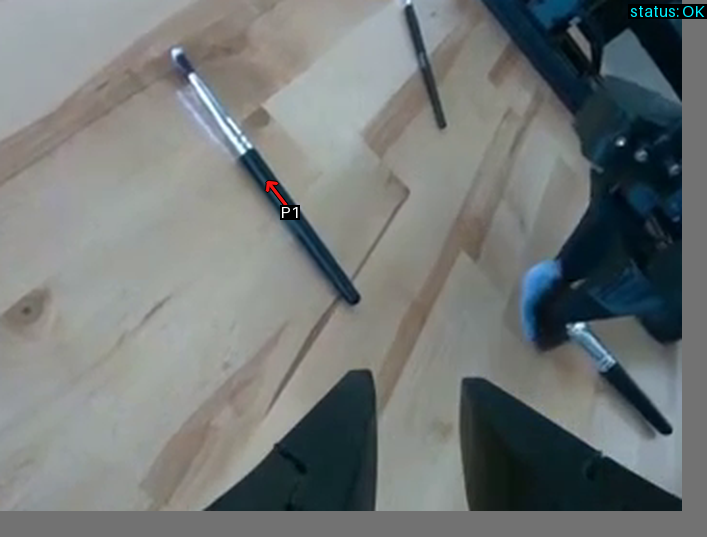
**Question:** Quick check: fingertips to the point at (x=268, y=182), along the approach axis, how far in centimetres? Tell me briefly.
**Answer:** Roughly 18.1 cm ahead of the tips.

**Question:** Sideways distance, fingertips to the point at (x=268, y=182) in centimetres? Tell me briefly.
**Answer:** Best guess: 5.6 cm left.

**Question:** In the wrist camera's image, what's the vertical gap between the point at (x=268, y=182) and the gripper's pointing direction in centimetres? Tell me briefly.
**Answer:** Move 0.7 cm up.

